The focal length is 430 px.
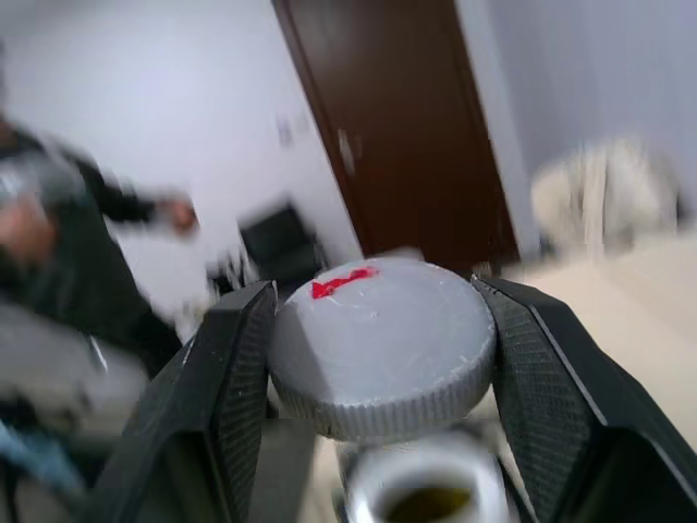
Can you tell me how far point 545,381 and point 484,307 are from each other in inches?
1.02

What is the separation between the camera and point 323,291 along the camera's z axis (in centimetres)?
10.2

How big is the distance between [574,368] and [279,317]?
6.1cm

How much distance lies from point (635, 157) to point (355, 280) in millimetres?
1251

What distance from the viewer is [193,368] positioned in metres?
0.06

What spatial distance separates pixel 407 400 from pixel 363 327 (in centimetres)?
1.9

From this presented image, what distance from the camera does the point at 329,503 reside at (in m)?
0.35

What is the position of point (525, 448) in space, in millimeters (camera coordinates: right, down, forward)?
(32, 34, 75)

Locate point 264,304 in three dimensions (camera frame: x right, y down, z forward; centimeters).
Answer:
(-1.7, 1.0, 9.0)

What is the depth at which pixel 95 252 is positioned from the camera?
0.89 m

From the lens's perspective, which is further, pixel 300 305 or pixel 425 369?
pixel 300 305

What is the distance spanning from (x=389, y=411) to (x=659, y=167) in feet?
4.18

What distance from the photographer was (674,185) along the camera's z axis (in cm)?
103.5

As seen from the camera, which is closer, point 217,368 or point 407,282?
point 217,368

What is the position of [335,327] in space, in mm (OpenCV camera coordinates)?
(-2, 14, 90)

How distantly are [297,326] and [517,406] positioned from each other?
46 mm

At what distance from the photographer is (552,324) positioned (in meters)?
0.07

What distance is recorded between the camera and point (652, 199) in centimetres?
99.8

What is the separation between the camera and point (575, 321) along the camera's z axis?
0.07m

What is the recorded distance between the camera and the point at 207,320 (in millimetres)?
77

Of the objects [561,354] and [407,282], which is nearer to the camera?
[561,354]
